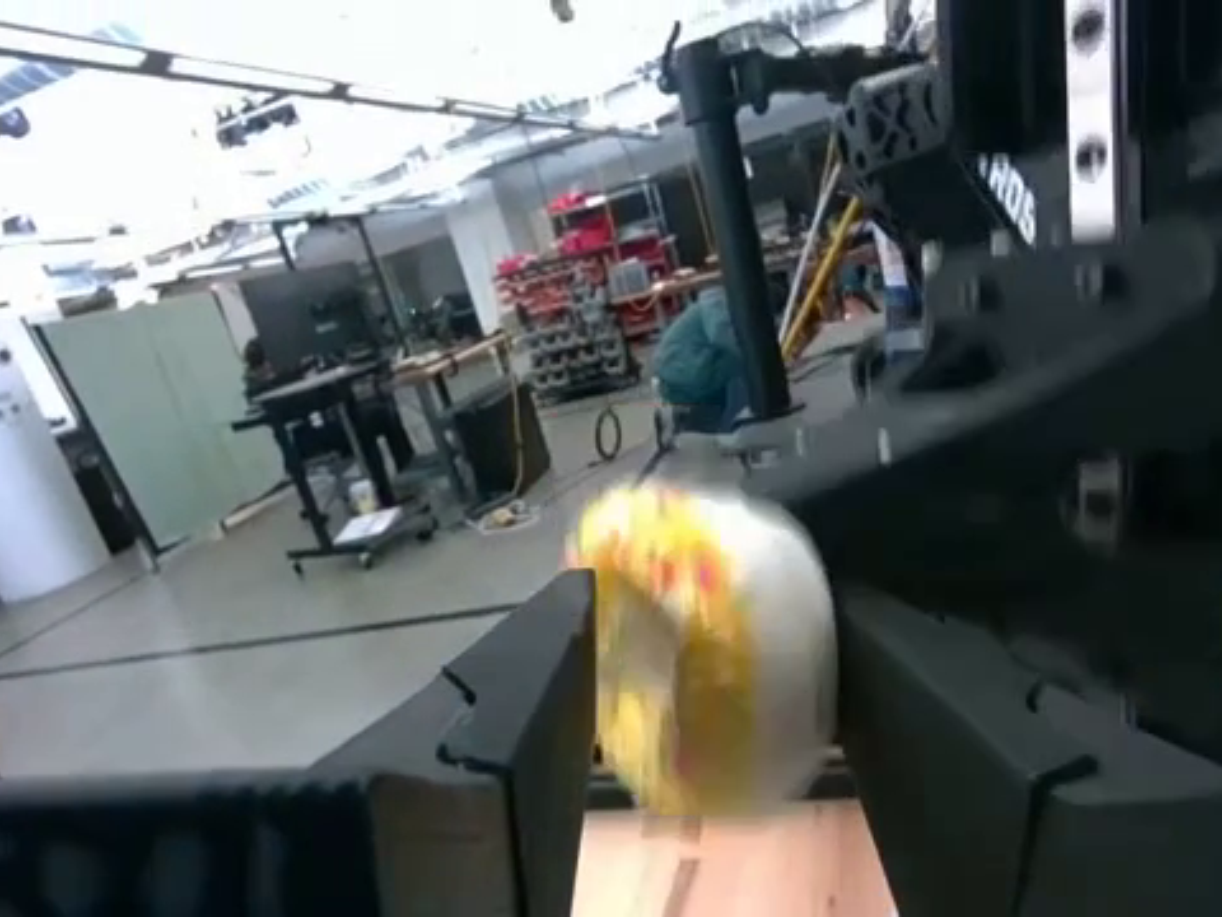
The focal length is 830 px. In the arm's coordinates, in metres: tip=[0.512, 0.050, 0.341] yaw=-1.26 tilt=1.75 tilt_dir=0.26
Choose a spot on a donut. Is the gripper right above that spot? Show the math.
Donut: pixel (701, 648)
Spot straight below the gripper: (722, 610)
Offset right in the image ≈ -0.004 m
Offset up in the image ≈ -0.015 m
Image right, in the arm's axes = (cos(yaw), sin(yaw)) = (cos(-1.26), sin(-1.26)) = (0.306, -0.952)
Image up, in the arm's axes = (-sin(yaw), cos(yaw)) = (0.952, 0.306)
Move = offset right · image right + offset up · image up = -0.004 · (0.306, -0.952) + (-0.015) · (0.952, 0.306) = (-0.016, -0.001) m
New position = tip + move = (0.512, 0.050) + (-0.016, -0.001) = (0.496, 0.049) m
Distance to move = √((-0.016)² + (-0.001)²) = 0.016 m
Lined up (within 0.02 m)? 0.016 < 0.02, so yes
